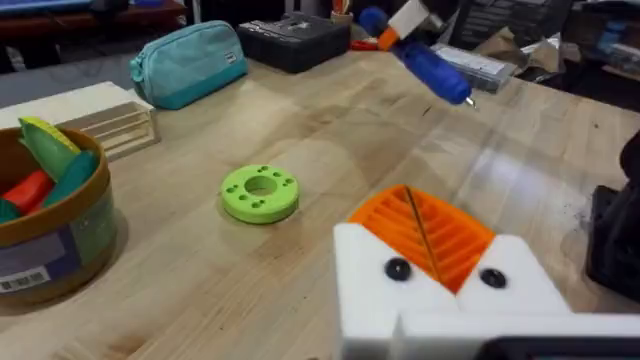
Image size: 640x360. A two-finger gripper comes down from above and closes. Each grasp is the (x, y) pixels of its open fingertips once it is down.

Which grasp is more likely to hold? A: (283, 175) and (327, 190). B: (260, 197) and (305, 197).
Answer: B

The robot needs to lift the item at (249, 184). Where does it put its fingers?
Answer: [[260, 193], [263, 236]]

